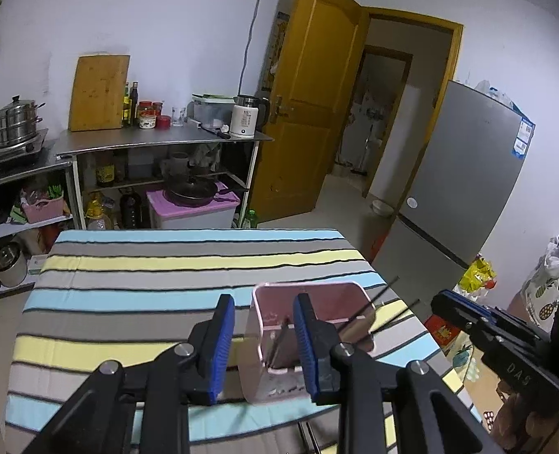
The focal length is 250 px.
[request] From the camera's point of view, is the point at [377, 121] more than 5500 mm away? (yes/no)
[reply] No.
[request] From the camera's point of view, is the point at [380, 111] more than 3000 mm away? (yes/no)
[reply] Yes.
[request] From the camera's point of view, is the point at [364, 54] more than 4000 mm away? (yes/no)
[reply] No.
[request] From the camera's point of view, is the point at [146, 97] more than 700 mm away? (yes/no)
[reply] Yes.
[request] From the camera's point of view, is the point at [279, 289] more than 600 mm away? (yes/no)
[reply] No.
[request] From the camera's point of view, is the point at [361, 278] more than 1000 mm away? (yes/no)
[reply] No.
